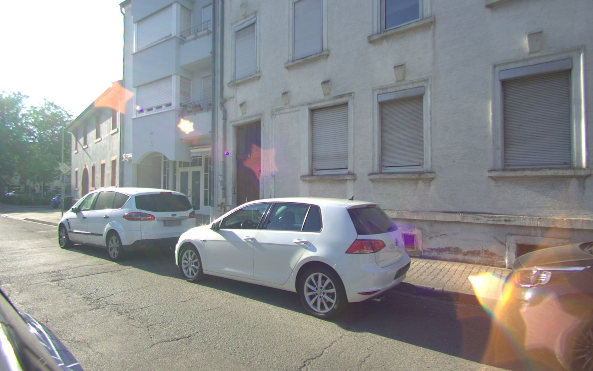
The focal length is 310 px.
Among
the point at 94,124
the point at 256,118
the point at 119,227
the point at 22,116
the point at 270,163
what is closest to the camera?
the point at 119,227

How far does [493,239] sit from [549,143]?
6.22 ft

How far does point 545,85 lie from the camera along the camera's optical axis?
5460 millimetres

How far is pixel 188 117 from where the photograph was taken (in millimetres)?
11639

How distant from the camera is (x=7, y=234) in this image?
10.8 metres

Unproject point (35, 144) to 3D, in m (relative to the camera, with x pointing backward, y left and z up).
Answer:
(-54.81, 45.64, 6.85)

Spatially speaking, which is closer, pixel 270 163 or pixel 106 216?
pixel 106 216

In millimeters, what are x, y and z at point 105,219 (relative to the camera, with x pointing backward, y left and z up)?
(-7060, 4275, -773)

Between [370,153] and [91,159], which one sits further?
[91,159]

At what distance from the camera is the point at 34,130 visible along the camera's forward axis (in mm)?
52299

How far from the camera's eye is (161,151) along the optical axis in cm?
1353

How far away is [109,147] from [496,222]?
18.1m

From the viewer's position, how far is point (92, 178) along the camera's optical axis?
67.9 ft

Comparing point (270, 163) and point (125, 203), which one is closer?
point (125, 203)

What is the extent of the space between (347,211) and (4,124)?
59.6 m

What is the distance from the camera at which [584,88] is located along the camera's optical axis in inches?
199

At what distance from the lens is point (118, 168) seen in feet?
51.6

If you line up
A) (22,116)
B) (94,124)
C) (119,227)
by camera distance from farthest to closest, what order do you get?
1. (22,116)
2. (94,124)
3. (119,227)

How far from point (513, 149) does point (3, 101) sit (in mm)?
62413

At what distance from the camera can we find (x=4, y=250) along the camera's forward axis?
7.62 meters

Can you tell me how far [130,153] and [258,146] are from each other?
23.1ft

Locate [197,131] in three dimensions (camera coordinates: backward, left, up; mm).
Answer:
(-11320, 3464, 1904)

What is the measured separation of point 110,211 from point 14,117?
184 feet
